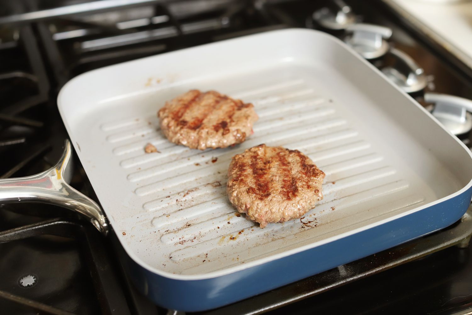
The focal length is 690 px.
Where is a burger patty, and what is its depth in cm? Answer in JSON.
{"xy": [206, 120], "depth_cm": 64.3}
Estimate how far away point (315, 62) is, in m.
0.736
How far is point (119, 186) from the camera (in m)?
0.603
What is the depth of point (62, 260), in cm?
57.8
